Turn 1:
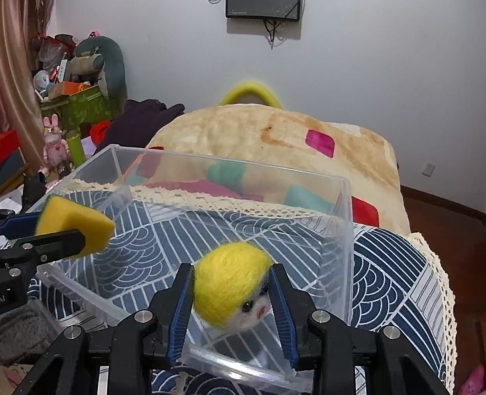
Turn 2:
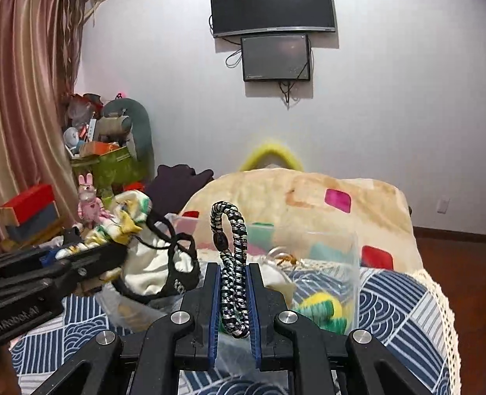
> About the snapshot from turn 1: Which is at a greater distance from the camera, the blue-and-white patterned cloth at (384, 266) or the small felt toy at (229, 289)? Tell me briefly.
That would be the blue-and-white patterned cloth.
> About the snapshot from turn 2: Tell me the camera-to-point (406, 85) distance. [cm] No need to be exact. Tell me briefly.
I'd estimate 109 cm.
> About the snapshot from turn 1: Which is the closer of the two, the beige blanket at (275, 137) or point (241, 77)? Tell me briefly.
The closer one is the beige blanket at (275, 137).
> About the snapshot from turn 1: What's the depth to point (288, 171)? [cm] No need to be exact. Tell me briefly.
Estimated at 20 cm.
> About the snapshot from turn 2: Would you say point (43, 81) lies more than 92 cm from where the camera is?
yep
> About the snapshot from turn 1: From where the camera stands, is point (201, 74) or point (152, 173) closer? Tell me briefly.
Should be point (152, 173).
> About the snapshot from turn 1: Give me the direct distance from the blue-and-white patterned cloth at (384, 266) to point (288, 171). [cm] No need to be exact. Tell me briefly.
Best guess: 12 cm.
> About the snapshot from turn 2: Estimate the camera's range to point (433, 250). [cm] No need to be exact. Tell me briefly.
I'd say 127 cm.
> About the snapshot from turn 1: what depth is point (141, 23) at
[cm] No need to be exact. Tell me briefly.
That's 118 cm.
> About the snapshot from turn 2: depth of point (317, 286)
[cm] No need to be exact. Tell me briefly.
That's 28 cm.
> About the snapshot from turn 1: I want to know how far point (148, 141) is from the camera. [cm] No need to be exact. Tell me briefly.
Estimated at 67 cm.
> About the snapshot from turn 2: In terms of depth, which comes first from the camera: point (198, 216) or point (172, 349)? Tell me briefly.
That's point (172, 349).
